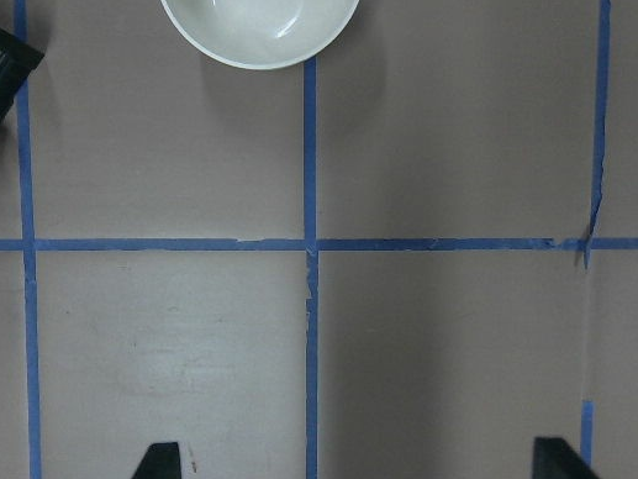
Query: what is distance of the spot at pixel x=510, y=436 to the camera
Tell me briefly.
Result: Its depth is about 50.0 cm.
Query: What's the z-distance of the spot at pixel x=137, y=133 from the camera? Tell me briefly.
Result: 47.4 cm from the camera.
Query: dist the spot at pixel x=632, y=240 to the spot at pixel x=137, y=133? Tell me briefly.
Result: It's about 42.6 cm.
Query: distance from camera to the spot at pixel x=632, y=240? Tell me briefly.
Result: About 48.7 cm.
Query: distance from camera to the spot at pixel x=252, y=456? Tell me briefly.
Result: Roughly 49.7 cm.
Query: Distance from the spot at pixel x=417, y=183 to the spot at pixel x=510, y=436? Tell me briefly.
Result: That's roughly 23.5 cm.
Query: How far away does the spot at pixel x=417, y=183 sit from the point where this was shot? Tell me briefly.
Result: Roughly 48.1 cm.
Query: Compute the depth of the spot at pixel x=253, y=377 in camera coordinates. Tell me briefly.
Result: Around 49.2 cm.
